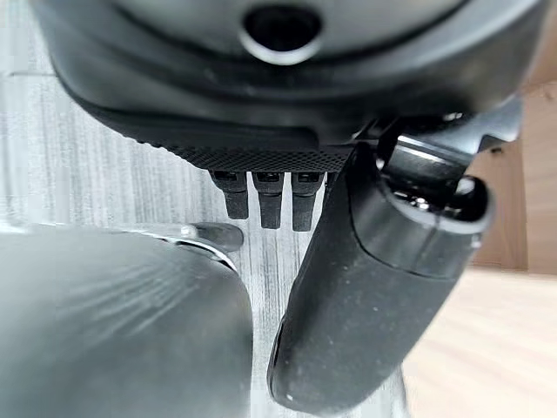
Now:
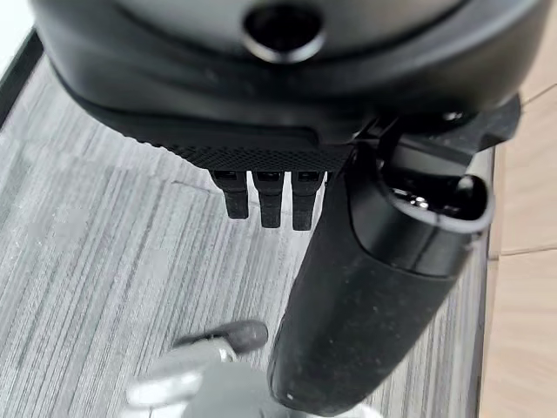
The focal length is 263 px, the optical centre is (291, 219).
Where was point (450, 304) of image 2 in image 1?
hidden
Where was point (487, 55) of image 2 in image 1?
on the gripper
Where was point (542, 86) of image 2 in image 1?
out of view
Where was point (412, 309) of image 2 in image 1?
on the gripper
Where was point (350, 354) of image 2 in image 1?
on the gripper
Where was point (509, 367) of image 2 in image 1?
hidden
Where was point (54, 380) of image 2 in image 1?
out of view
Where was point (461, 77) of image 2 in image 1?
on the gripper
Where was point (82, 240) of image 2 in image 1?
out of view
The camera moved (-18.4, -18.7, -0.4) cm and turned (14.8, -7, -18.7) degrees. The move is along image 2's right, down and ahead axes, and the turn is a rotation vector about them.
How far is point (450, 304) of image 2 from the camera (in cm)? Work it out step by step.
Same point in image 1: hidden, so can't triangulate
Depth by eye ≈ 56.7 cm
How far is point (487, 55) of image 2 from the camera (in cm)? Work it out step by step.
Same point in image 1: it moves with the camera, so can't triangulate
Depth by eye ≈ 4.0 cm
